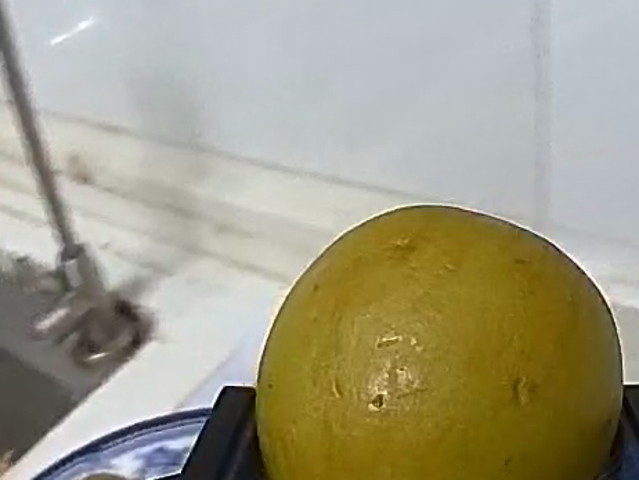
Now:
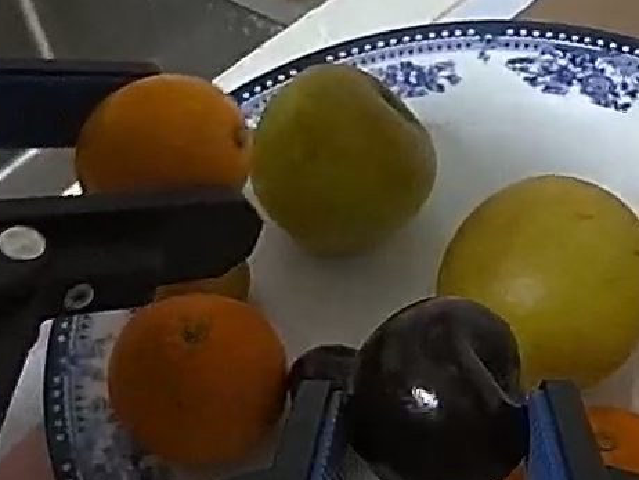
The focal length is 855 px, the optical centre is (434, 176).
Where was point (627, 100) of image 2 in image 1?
hidden
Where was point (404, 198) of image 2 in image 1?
out of view
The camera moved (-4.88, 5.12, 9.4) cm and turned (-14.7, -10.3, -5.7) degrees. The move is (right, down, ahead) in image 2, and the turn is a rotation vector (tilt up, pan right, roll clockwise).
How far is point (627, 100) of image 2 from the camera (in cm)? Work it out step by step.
In image 1: hidden, so can't triangulate
Depth ≈ 25.8 cm
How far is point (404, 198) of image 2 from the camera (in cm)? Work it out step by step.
In image 1: out of view, so can't triangulate
Depth ≈ 21.6 cm
